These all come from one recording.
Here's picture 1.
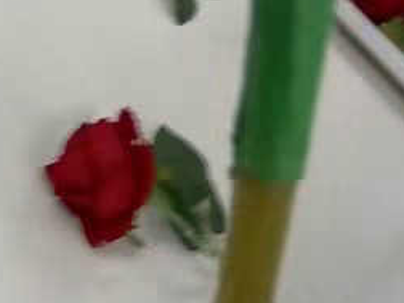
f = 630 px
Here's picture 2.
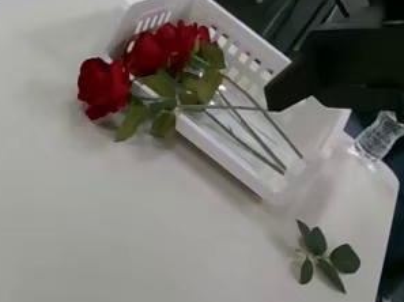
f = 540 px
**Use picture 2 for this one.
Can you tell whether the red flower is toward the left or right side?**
left

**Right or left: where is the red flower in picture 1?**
left

